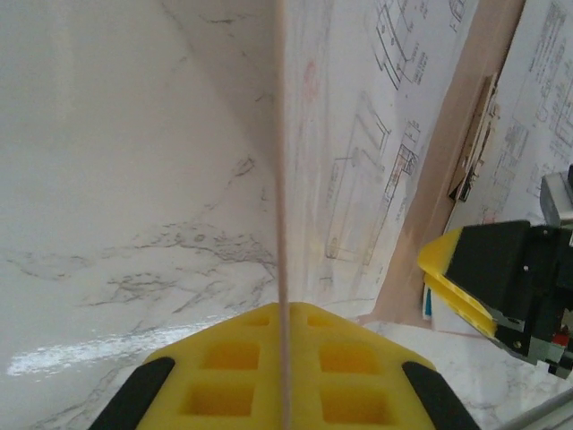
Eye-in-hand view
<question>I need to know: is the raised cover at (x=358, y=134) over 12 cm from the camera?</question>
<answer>Yep.</answer>
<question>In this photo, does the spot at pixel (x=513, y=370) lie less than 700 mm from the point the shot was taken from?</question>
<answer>Yep.</answer>
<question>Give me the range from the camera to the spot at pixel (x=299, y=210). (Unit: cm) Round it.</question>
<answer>~21 cm.</answer>
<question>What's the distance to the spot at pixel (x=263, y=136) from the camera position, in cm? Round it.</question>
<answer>~19 cm.</answer>
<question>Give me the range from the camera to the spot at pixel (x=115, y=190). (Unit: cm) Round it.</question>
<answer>~16 cm.</answer>
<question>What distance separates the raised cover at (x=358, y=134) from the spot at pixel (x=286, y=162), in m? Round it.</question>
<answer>~0.05 m.</answer>
